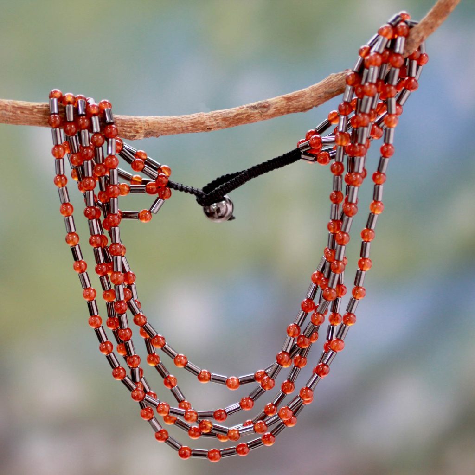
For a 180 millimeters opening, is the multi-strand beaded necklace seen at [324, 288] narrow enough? Yes.
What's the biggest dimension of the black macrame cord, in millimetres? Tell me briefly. 41 millimeters, roughly.
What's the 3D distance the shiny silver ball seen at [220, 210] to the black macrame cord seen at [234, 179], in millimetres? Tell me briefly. About 11 millimeters.
